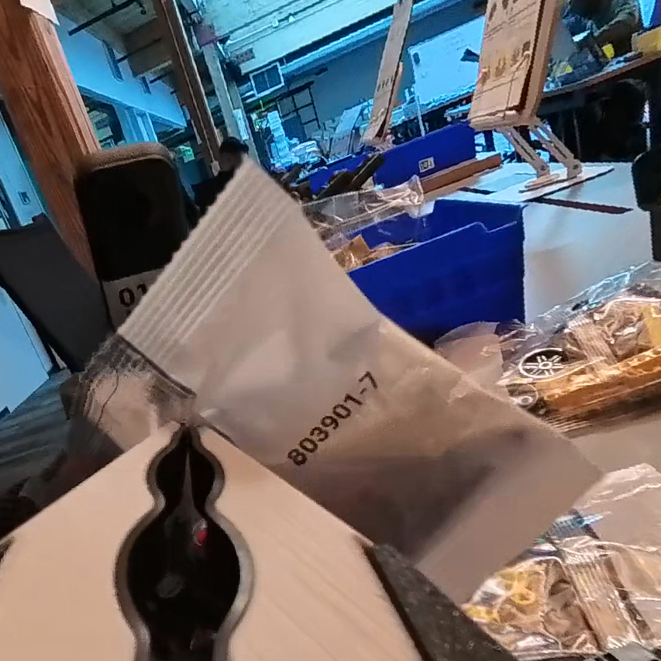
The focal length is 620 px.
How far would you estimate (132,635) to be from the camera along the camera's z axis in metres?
0.070

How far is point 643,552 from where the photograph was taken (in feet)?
0.849

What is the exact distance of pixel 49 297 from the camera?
1.276 m

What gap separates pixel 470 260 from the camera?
1.720 ft

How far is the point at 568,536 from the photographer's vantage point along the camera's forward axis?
0.271 metres

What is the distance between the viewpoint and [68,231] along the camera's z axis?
191.5cm

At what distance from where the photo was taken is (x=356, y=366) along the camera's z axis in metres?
0.137

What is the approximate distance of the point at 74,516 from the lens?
0.300ft

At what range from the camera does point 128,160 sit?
0.272 meters
